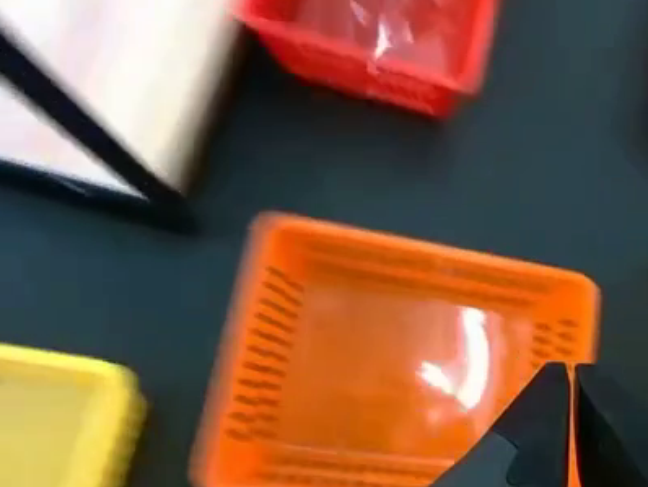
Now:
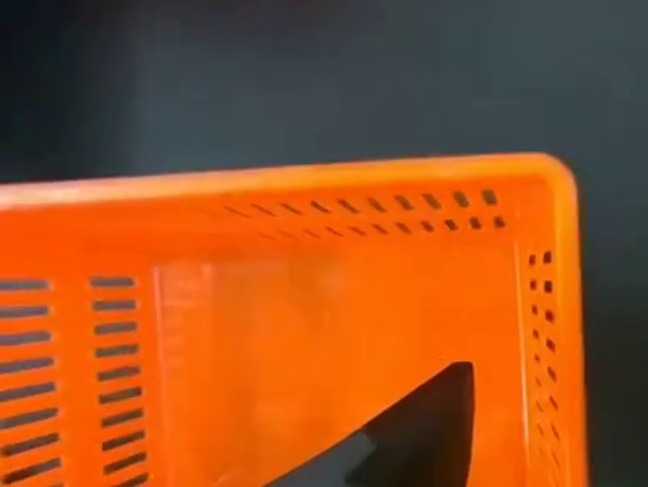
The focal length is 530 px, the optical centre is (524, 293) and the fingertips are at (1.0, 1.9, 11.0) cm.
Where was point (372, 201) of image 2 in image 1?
[482, 275]
